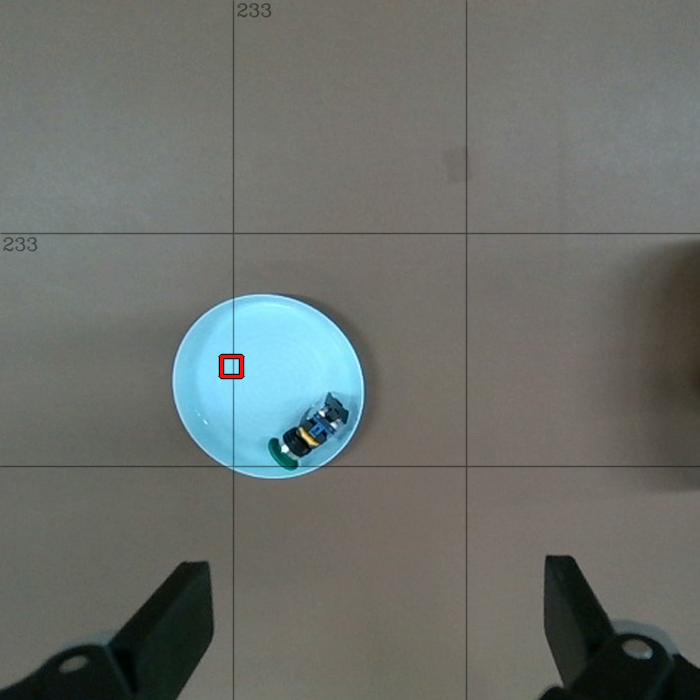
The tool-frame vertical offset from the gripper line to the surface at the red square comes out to 1.8 centimetres up.
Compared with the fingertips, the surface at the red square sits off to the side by 17.3 centimetres left.
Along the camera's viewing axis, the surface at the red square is 55.4 centimetres out.
